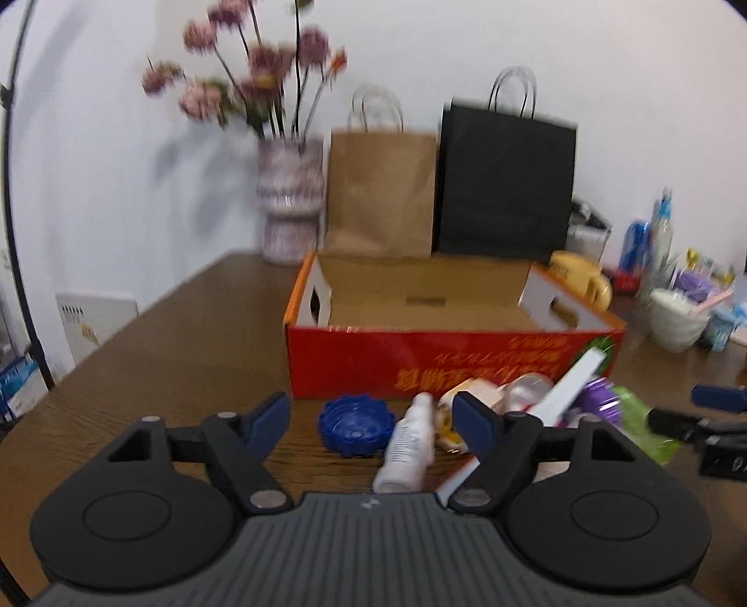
The blue ridged lid at <357, 425> vs the open red cardboard box at <448, 364>, which is nearer the lens?
a. the blue ridged lid
b. the open red cardboard box
Answer: a
what is distance between the blue ridged lid at <357, 425> and the open red cardboard box at <448, 364>
a. 19.8 cm
b. 9.3 cm
c. 42.3 cm
d. 4.4 cm
Answer: b
With the gripper opened to 10 cm, will the blue ridged lid at <357, 425> fit between the fingers?
a. Yes
b. No
Answer: a
